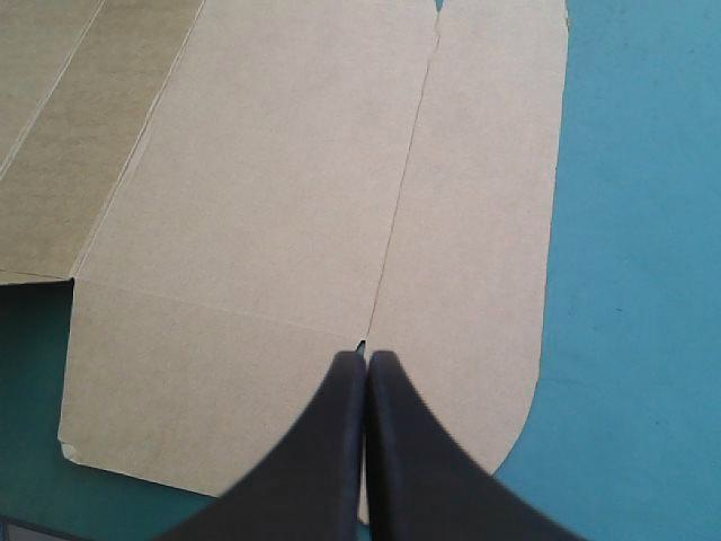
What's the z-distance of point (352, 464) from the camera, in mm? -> Roughly 77 mm.
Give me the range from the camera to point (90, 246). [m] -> Roughly 0.359 m.
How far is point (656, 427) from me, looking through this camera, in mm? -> Roughly 297 mm.
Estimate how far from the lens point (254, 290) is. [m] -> Roughly 0.342 m.
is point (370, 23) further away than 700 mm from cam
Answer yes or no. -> No.
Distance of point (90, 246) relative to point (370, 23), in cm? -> Roughly 26.2 cm.
